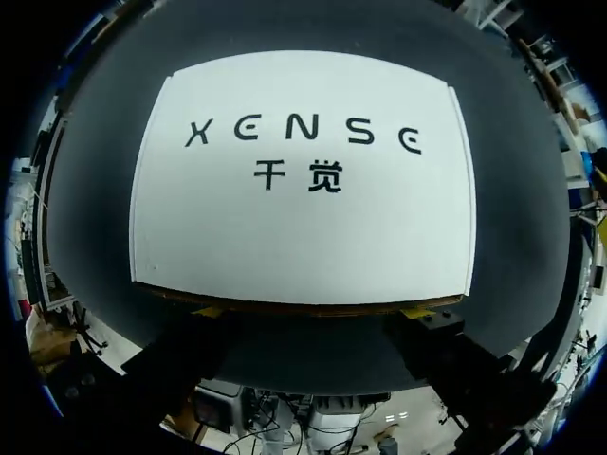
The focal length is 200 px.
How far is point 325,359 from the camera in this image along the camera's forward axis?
0.13 metres

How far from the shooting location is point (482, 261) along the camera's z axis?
132 millimetres

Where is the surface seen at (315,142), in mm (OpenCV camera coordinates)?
(1, -40, 81)

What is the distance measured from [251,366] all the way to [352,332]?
0.08 metres

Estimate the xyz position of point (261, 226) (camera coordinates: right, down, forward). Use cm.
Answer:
(-2.1, -0.4, 8.1)

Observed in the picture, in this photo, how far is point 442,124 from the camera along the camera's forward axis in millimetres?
82

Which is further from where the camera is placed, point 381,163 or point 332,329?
point 332,329

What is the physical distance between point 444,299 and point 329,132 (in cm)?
10.0

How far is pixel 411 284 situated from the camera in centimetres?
8.1

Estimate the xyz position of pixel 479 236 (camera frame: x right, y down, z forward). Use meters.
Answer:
(0.148, 0.002, 0.132)

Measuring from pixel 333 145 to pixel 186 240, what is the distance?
8.0 cm

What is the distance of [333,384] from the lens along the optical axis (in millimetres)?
130

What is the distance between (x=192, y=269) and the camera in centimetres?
8.1

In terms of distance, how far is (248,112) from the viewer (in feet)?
0.26

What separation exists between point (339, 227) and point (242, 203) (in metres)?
0.04

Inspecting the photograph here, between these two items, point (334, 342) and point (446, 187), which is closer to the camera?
point (446, 187)

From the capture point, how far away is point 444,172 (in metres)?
0.08

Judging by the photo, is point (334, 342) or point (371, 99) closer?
point (371, 99)

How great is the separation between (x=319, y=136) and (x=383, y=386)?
0.20m

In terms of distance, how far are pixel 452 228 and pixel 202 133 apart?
13.4 centimetres

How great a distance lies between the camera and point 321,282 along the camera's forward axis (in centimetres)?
8.1
